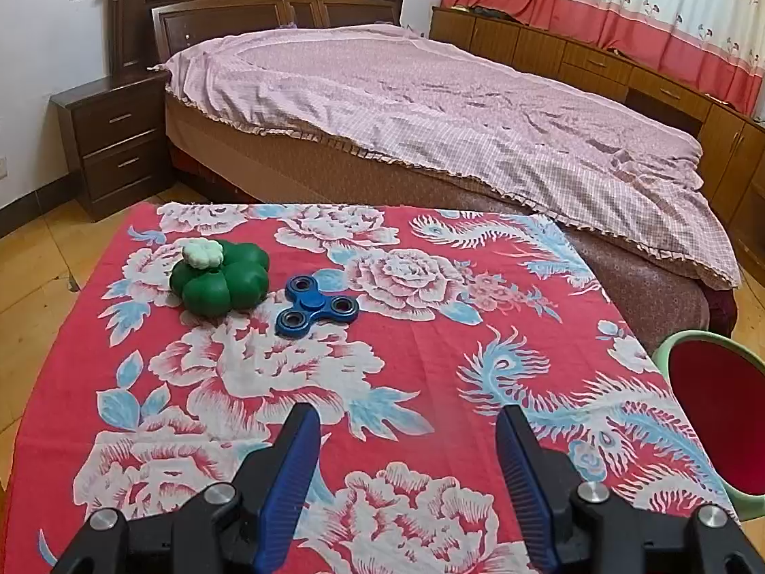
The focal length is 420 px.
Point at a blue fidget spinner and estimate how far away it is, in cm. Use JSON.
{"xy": [316, 312], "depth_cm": 34.6}
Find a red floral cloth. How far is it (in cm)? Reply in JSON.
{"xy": [350, 400], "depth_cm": 29.6}
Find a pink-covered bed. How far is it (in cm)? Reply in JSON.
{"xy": [431, 127], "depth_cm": 95.0}
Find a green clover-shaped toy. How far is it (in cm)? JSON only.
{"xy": [220, 280], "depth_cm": 32.8}
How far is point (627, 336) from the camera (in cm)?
39.7
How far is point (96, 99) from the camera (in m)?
1.041
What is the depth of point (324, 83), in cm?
112.4
